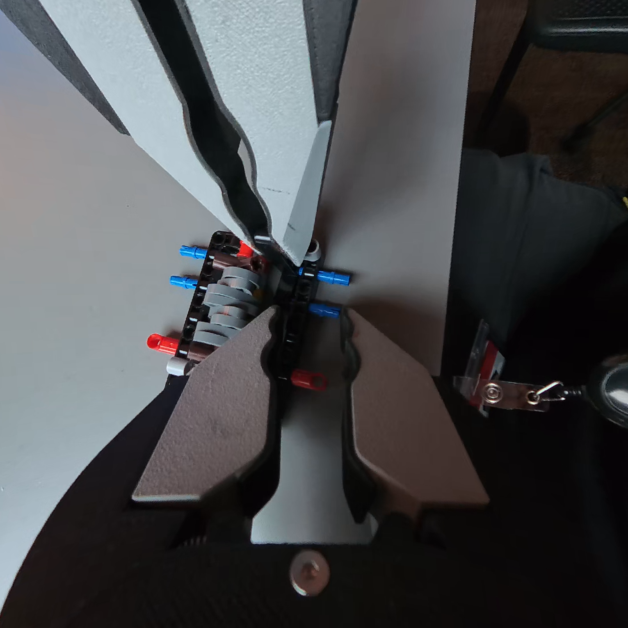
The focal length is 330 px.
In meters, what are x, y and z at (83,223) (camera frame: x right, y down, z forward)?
(-0.128, -0.048, 0.187)

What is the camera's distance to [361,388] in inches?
3.49

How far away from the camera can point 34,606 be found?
0.149 feet

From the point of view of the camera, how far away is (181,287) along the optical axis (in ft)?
0.56

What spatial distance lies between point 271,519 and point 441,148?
191 mm

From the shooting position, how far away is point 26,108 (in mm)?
212

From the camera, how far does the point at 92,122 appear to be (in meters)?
0.20

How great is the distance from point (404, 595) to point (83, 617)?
0.04m

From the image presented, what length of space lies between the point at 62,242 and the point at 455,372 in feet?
0.84

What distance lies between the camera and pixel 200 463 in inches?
2.65

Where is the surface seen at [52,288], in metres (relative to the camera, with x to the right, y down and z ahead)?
(-0.141, -0.012, 0.180)

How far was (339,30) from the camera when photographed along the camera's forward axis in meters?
0.07

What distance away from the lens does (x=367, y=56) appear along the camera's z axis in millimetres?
188

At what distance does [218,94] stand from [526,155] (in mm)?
312

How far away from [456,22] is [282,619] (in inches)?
9.85

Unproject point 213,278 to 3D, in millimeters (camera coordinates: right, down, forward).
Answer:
(-48, -16, 161)

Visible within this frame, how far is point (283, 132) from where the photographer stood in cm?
9.1

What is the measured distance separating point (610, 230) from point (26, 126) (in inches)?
15.71
